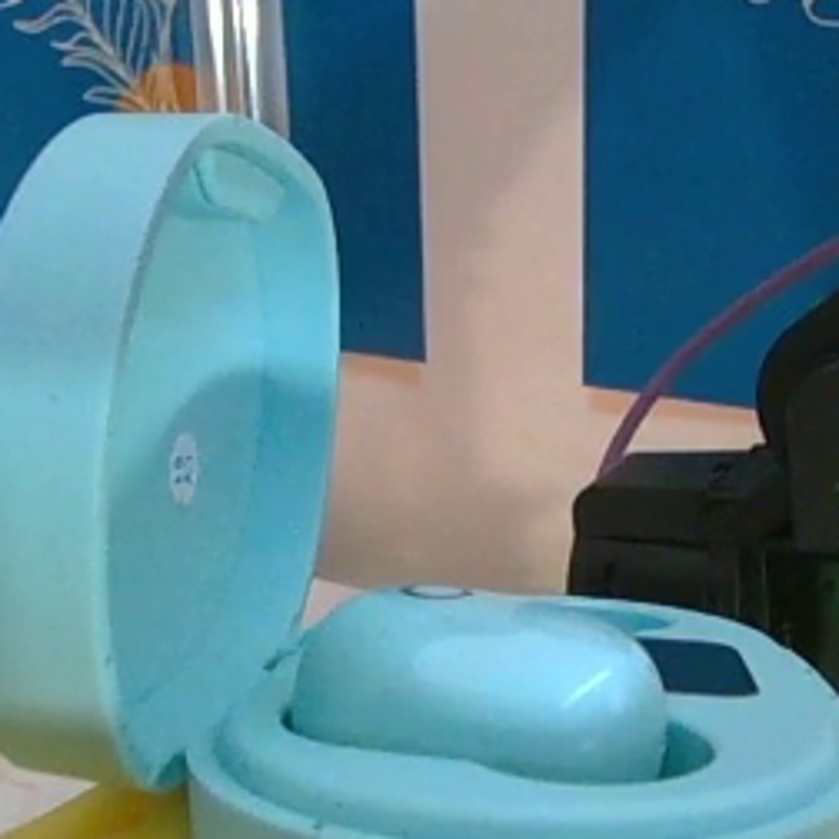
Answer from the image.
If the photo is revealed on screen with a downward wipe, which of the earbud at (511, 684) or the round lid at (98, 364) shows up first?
the round lid
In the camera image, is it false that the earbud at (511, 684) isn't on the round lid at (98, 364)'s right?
yes
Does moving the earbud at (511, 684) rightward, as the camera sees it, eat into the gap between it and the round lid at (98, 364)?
no
